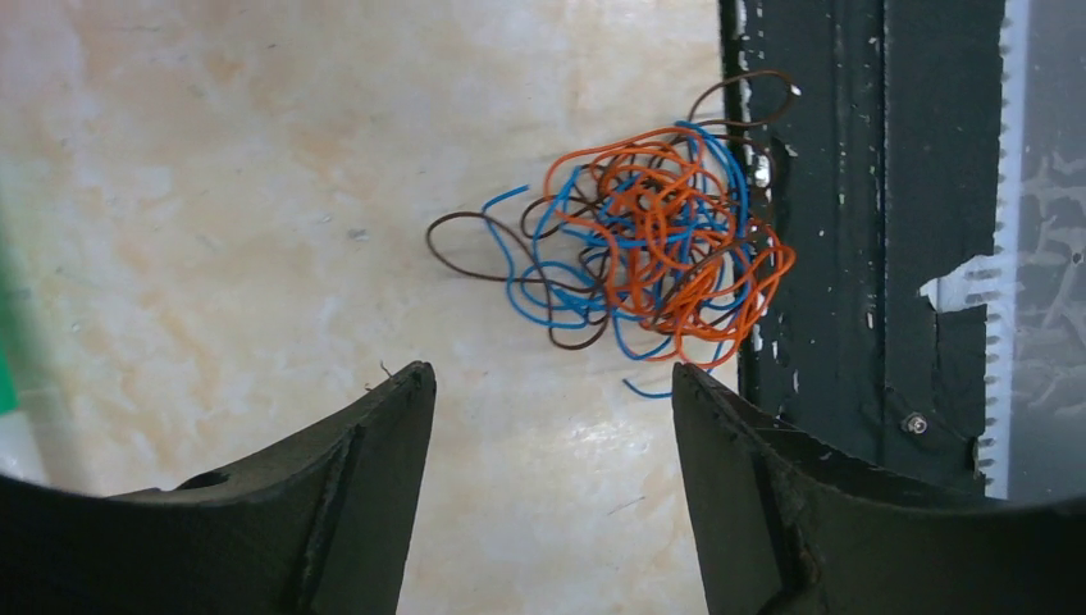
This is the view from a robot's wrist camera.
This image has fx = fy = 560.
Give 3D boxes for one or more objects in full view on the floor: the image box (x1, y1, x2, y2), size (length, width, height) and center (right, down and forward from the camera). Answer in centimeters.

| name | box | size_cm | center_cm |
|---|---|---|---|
| tangled colored wire bundle | [426, 70, 798, 370] | [17.1, 11.4, 2.2] | [4.9, -2.0, 24.0] |

